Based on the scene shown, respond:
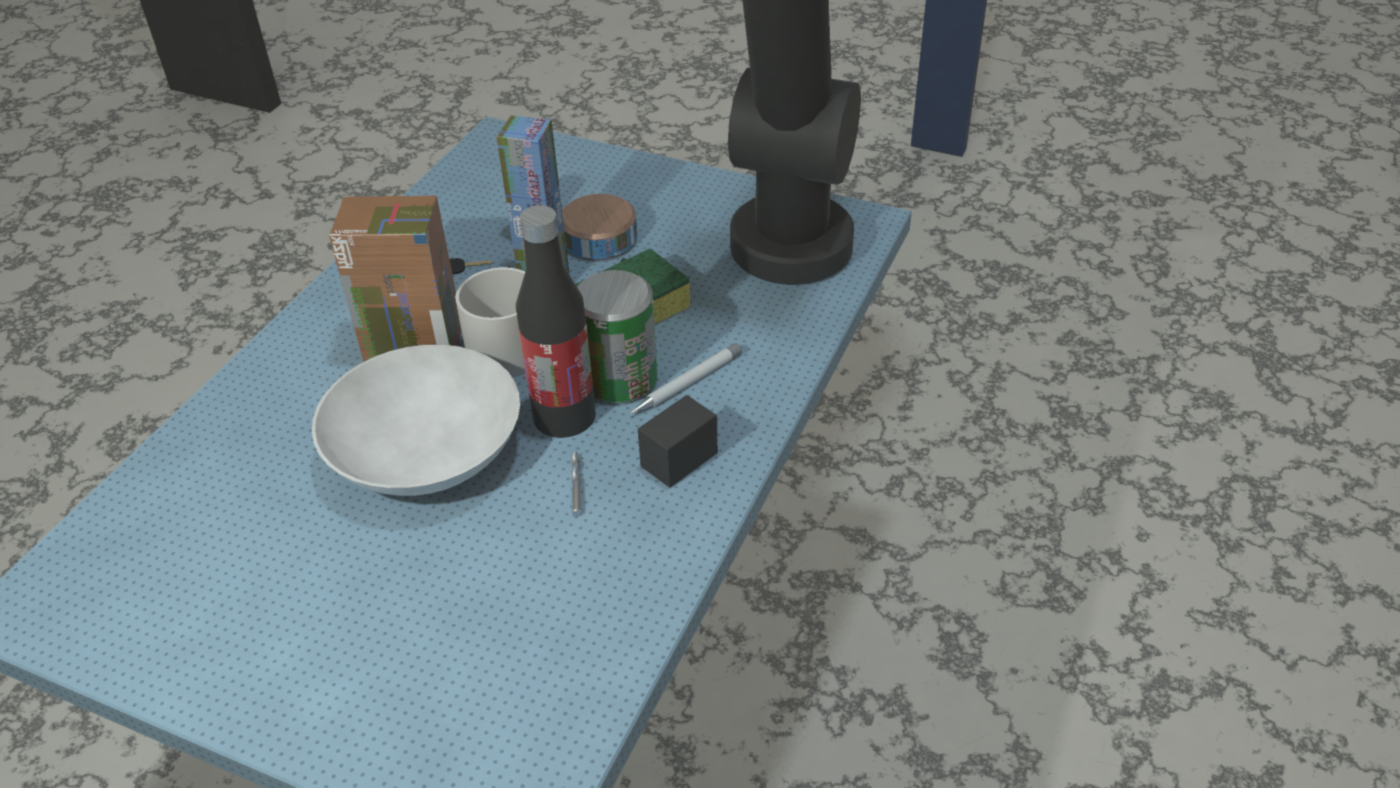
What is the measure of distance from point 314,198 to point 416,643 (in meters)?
1.806

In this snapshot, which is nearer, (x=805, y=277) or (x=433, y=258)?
(x=433, y=258)

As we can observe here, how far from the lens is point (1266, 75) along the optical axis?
2903 millimetres

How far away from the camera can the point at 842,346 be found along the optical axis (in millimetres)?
1297

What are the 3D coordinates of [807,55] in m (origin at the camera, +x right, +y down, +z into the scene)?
(0.098, -0.309, 1.162)

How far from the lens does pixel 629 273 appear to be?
46.98 inches

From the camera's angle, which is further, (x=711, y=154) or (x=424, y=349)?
(x=711, y=154)

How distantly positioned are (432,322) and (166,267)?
1471mm

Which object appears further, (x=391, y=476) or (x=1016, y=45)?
(x=1016, y=45)

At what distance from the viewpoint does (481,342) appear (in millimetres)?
1226

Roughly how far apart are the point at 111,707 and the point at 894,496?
1258mm

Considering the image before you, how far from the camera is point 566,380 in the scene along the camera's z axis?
1144 mm

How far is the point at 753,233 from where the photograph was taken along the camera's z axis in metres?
1.362

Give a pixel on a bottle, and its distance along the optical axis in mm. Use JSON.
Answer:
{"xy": [553, 332], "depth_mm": 1104}

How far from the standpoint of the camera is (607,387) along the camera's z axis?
47.51 inches

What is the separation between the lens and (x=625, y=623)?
1.034m

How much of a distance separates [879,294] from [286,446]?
1387 mm

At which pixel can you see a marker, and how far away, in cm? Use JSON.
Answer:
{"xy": [689, 377], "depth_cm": 123.2}

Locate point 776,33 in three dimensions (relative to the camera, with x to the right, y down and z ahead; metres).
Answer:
(0.068, -0.322, 1.137)
